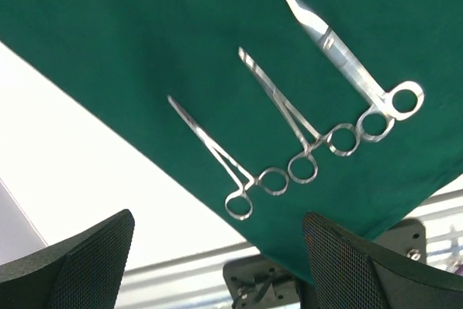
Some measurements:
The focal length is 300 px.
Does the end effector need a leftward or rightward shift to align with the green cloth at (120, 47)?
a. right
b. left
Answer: b
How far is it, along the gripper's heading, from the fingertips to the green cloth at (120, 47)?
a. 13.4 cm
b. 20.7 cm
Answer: a
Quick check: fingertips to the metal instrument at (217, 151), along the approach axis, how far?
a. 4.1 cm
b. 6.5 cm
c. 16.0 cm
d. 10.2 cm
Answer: d
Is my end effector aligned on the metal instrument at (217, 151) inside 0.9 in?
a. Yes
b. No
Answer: b
